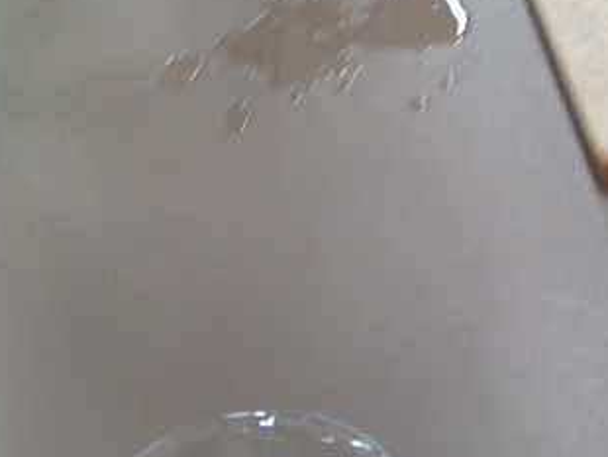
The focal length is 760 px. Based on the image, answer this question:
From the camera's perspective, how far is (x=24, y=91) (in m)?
0.554

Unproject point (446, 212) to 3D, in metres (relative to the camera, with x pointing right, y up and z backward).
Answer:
(0.070, 0.007, -0.375)

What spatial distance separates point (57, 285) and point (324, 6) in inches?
9.91

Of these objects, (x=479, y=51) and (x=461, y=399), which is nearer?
(x=461, y=399)

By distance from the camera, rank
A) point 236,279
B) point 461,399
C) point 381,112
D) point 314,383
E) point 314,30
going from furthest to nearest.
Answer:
point 314,30 > point 381,112 > point 236,279 > point 314,383 > point 461,399

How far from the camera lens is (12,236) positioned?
0.456 meters

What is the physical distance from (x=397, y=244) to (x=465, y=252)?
0.034 m

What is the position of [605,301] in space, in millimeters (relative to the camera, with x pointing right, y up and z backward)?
(129, -31, -319)

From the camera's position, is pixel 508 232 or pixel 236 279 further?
pixel 236 279

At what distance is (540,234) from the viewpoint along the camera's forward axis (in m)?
0.351

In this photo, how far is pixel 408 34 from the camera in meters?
0.474

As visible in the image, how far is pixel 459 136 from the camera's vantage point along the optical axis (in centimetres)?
40.7

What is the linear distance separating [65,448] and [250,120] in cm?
21.7

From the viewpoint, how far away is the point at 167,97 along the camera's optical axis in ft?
1.645

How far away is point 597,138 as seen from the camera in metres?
0.357

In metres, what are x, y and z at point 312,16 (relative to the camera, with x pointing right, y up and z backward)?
(0.006, 0.138, -0.515)

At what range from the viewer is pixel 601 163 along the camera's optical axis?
1.156 feet

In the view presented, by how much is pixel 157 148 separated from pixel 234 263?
11.6 centimetres

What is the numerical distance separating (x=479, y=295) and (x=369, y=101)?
0.153 meters

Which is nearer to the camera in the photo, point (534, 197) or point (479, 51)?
point (534, 197)

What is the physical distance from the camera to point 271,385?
0.339 metres

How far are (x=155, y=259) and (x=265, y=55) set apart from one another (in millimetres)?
165

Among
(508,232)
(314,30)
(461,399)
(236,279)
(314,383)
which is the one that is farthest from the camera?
(314,30)
